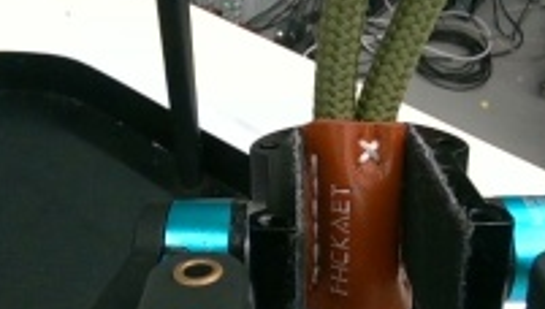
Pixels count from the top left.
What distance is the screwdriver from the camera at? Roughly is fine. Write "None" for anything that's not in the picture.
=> None
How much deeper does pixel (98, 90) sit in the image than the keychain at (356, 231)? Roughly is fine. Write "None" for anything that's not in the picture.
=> About 0.21 m.
